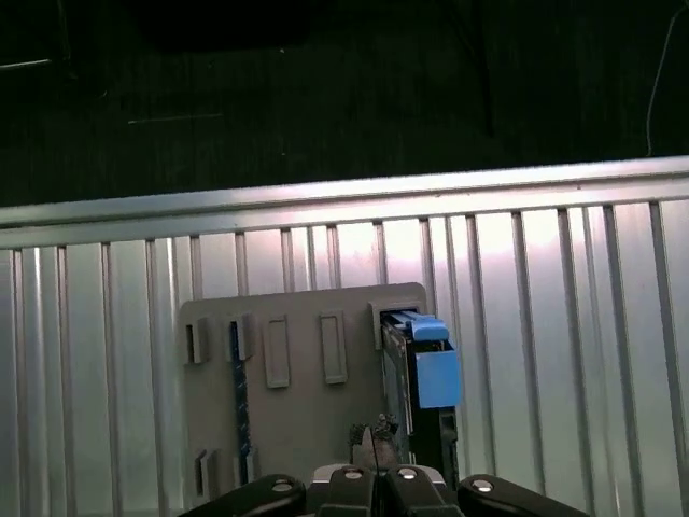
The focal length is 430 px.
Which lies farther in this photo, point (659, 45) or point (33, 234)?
point (659, 45)

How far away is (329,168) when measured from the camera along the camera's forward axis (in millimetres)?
1143

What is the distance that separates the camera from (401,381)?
0.228m

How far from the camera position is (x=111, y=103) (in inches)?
46.03

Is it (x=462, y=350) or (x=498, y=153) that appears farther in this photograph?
(x=498, y=153)

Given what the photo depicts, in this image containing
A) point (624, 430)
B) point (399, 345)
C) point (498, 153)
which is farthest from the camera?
point (498, 153)

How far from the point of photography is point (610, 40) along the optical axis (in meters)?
1.163

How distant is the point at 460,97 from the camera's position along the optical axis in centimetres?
115.2

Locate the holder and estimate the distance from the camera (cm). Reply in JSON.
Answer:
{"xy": [291, 427], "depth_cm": 35.3}

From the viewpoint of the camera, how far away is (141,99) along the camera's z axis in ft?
3.834

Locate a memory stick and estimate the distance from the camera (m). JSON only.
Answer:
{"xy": [239, 392], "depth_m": 0.339}

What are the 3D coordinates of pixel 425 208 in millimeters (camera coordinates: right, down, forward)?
(71, -48, 366)

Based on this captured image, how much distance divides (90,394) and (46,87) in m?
1.185

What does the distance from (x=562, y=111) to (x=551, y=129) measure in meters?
0.061

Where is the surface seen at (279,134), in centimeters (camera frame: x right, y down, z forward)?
(-17.2, -35.3, 115.4)

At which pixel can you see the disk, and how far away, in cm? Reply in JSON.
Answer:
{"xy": [411, 361], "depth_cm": 21.1}

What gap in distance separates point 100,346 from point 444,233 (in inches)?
12.24

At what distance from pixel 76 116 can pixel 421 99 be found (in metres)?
0.951

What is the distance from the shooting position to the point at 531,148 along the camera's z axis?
1.140 m

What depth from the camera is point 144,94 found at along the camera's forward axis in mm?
1169
